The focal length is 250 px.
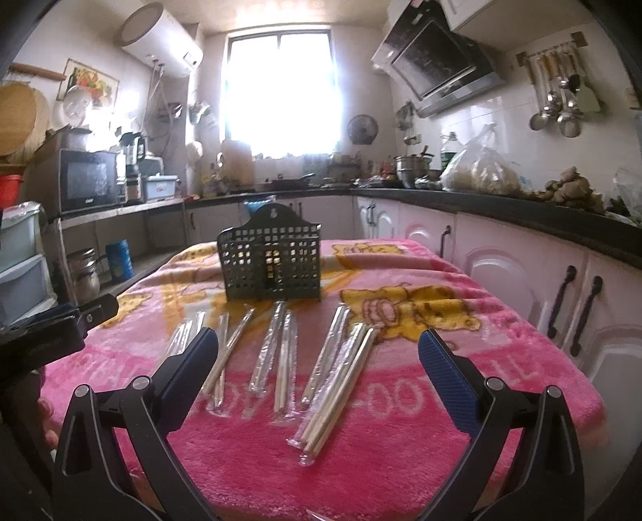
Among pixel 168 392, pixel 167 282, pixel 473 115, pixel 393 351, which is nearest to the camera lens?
pixel 168 392

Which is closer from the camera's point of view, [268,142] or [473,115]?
[473,115]

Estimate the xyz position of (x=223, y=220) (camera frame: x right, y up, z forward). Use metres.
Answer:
(-0.697, 0.315, 1.685)

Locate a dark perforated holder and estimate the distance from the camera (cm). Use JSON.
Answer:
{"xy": [270, 263], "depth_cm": 40.9}

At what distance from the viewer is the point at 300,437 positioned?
16.1 cm

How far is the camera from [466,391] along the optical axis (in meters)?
0.06

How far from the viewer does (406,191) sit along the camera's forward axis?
2.606 feet

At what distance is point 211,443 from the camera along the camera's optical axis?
148 millimetres

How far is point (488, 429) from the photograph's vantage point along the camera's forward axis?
0.139 feet

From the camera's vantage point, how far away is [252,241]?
0.39 m

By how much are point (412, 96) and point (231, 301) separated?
1.80 m

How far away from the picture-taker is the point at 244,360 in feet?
0.86

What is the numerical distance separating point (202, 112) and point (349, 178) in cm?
152.7

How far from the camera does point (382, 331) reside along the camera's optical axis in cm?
31.3

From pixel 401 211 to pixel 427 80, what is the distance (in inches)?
38.98

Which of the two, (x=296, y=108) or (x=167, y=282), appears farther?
(x=296, y=108)

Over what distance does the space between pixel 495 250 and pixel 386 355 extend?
36.6 cm

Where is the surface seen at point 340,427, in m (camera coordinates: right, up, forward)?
(0.017, -0.136, 0.171)

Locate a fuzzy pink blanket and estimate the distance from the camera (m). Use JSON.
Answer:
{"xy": [248, 461], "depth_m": 0.136}
